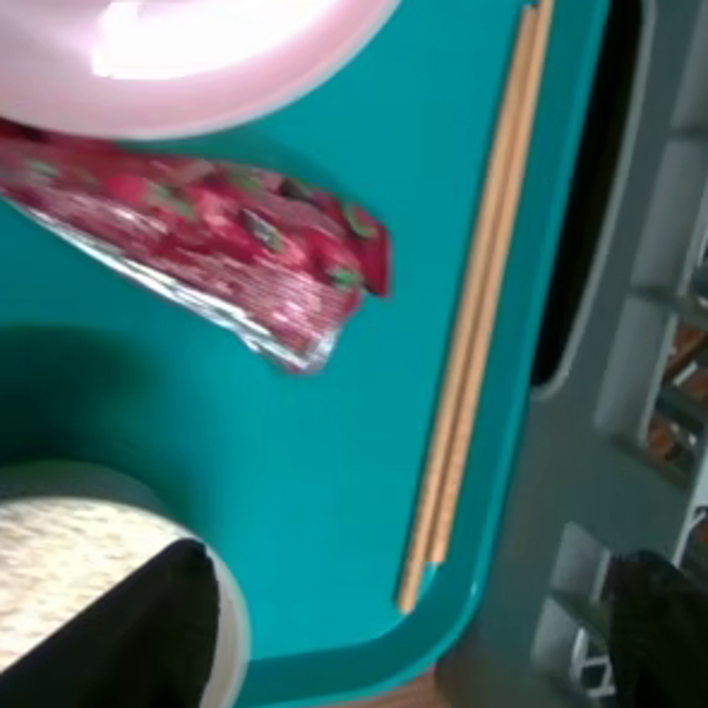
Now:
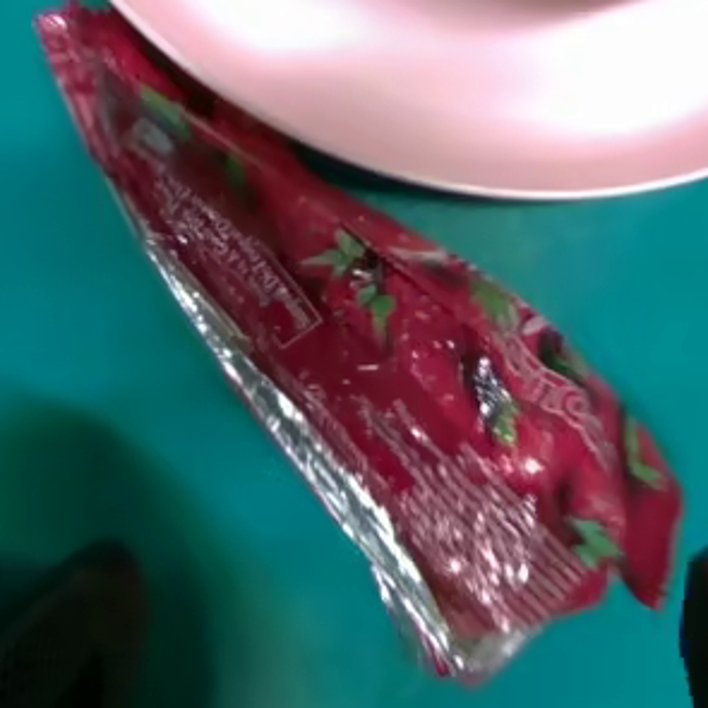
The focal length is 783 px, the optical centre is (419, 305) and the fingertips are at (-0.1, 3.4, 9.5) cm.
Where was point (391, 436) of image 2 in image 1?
[221, 270]
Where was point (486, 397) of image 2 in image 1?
[261, 232]
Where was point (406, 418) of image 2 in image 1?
[225, 258]
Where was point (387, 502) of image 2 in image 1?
[234, 302]
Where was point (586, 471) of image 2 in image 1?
[327, 245]
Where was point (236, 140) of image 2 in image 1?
[75, 154]
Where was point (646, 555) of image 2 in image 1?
[374, 272]
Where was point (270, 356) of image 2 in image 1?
[140, 255]
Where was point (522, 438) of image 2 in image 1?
[287, 244]
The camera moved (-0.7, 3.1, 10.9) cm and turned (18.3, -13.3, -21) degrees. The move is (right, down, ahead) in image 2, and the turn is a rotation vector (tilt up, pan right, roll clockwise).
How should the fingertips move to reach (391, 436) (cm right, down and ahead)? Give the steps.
Match in image 1: (221, 270)
Lens distortion: too large to triangulate
Estimated depth: about 12.2 cm
Right of the camera = (x - centre x) * depth / focal length = (391 - 419) * 12.2 / 783 = -0.4 cm
Down from the camera = (y - centre y) * depth / focal length = (436 - 305) * 12.2 / 783 = 2.0 cm
Offset = (right, down, depth) - fingertips = (-0.4, 2.0, 12.2) - (-0.1, 3.4, 9.5) = (-0.3, -1.4, 2.7) cm
Would the fingertips close on that exact spot? no
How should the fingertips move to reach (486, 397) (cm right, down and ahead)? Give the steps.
Match in image 1: (261, 232)
Lens distortion: small
Corrected for the turn = (261, 232) rotated by (-18.3, 13.3, 21) degrees = (432, 461)
Disparity in y = 461 - 397 = 64 px
Pixels from centre = 461 - 305 = 156 px
Depth = (focal length * move down - pixels from centre * move ahead) / disparity = (783 * 3.1 - 156 * 10.9) / 64 = (2427.3 - 1700.4) / 64 = 726.9 / 64 = 11.4 cm
Right of the camera = (x - centre x) * depth / focal length = (486 - 419) * 11.4 / 783 = 1.0 cm
Down from the camera = (y - centre y) * depth / focal length = (397 - 305) * 11.4 / 783 = 1.3 cm
Offset = (right, down, depth) - fingertips = (1.0, 1.3, 11.4) - (-0.1, 3.4, 9.5) = (1.1, -2.1, 1.9) cm
Would the fingertips close on that exact spot? no
